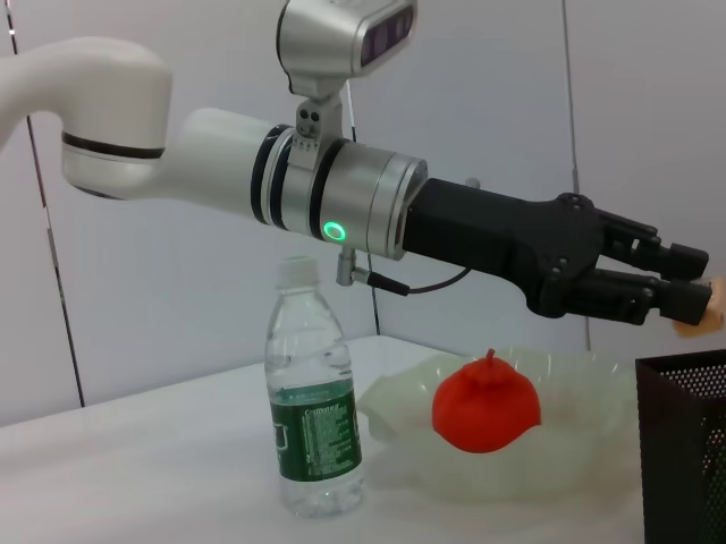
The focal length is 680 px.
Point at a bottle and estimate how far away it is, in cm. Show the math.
Position in the image: (309, 373)
Endpoints: (293, 257), (327, 516)
Apparent size = sqrt((327 - 293)**2 + (516 - 257)**2) = 261 px
Actual size ~ 18.0 cm
Depth = focal length * actual size / apparent size = 680 * 18.0 / 261 = 46.9 cm
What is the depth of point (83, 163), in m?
0.396
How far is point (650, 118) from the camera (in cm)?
54.8
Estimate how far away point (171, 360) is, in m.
0.867
